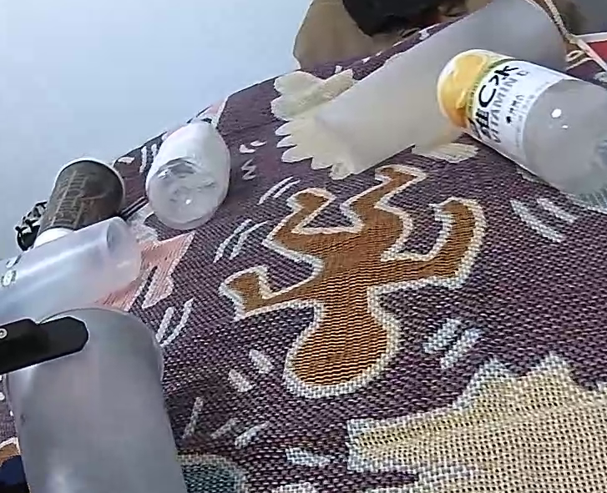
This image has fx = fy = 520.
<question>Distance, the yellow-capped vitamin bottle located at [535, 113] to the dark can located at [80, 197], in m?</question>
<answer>about 0.431 m</answer>
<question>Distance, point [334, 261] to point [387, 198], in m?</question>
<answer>about 0.064 m</answer>
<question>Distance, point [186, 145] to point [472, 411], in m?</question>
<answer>about 0.337 m</answer>
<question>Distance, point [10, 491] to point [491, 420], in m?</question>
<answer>about 0.256 m</answer>
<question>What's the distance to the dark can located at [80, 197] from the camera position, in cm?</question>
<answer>about 49.9 cm</answer>
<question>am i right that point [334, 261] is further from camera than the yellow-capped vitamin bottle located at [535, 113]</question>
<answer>yes</answer>
